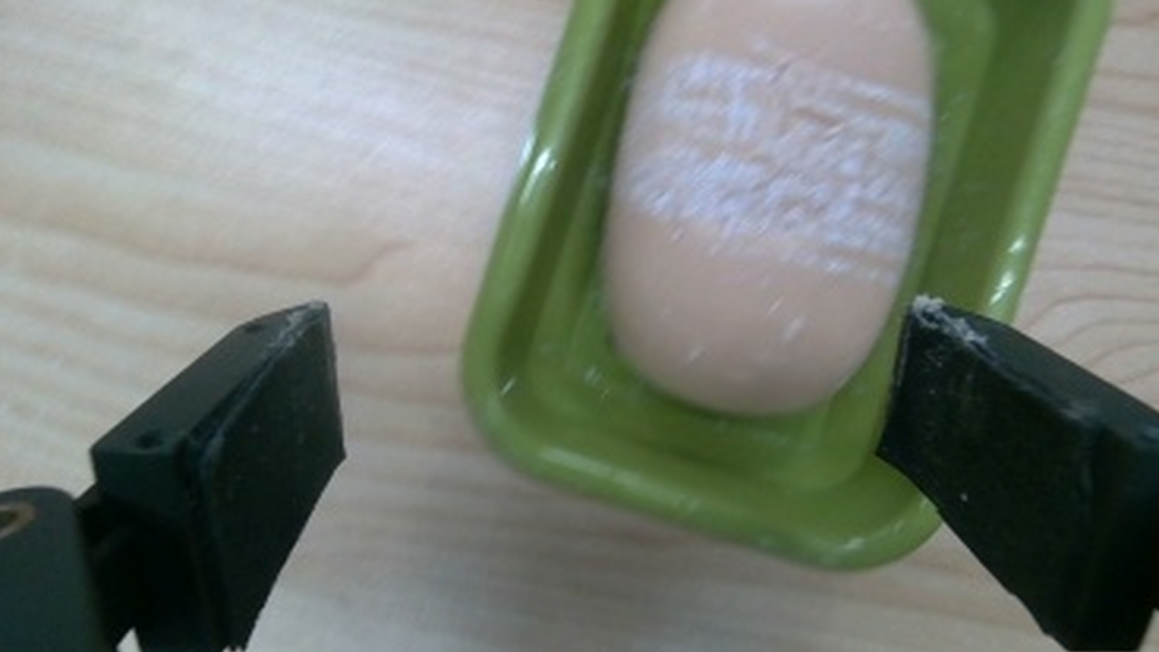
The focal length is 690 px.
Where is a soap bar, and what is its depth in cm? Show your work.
Position in the image: (779, 130)
Endpoints: (623, 147), (916, 205)
Apparent span = sqrt((916 - 623)**2 + (205 - 147)**2) = 299 px
Real span ~ 5.2 cm
Depth = focal length * real span / apparent span = 690 * 5.2 / 299 = 12.0 cm
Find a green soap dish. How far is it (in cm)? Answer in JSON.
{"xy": [779, 483], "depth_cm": 13.4}
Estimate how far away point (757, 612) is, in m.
0.157
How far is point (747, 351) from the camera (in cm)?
11.7
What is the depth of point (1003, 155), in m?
0.125
